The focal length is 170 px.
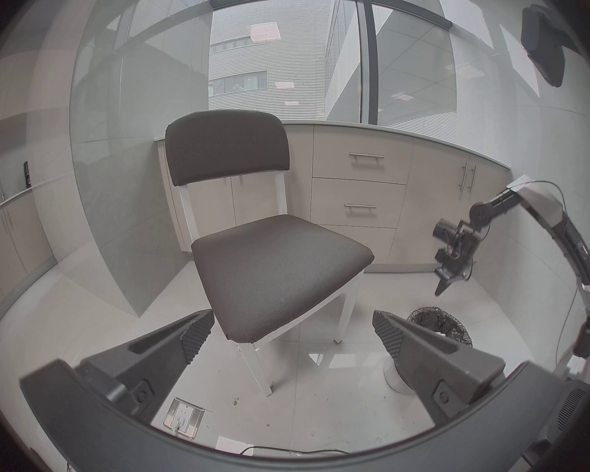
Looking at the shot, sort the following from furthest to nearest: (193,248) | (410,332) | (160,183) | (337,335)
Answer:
(160,183)
(337,335)
(193,248)
(410,332)

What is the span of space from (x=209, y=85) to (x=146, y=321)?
5.300ft

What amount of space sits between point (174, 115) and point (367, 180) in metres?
1.089

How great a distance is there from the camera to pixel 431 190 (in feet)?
2.237

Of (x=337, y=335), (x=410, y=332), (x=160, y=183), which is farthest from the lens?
(x=160, y=183)

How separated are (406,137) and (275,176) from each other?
59.2 centimetres

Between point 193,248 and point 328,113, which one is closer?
point 193,248

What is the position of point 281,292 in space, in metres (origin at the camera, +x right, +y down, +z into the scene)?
(-0.023, 0.098, 0.285)

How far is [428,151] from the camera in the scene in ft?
1.978

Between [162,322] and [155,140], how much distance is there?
891 mm

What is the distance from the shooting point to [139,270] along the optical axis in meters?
0.630

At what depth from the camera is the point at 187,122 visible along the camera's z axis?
0.336 metres

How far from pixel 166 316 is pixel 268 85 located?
155.3 centimetres

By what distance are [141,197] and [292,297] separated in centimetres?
83.8

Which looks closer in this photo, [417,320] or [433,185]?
[417,320]

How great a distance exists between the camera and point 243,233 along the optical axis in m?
0.488

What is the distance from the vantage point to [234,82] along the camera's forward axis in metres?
0.934

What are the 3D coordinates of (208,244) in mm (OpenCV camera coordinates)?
(-236, 24, 435)

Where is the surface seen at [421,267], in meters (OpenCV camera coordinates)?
(0.835, 0.213, 0.968)

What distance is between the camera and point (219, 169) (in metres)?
0.436

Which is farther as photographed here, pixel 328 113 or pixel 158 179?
pixel 328 113

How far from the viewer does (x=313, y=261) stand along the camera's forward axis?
364 mm

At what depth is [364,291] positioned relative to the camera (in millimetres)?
863
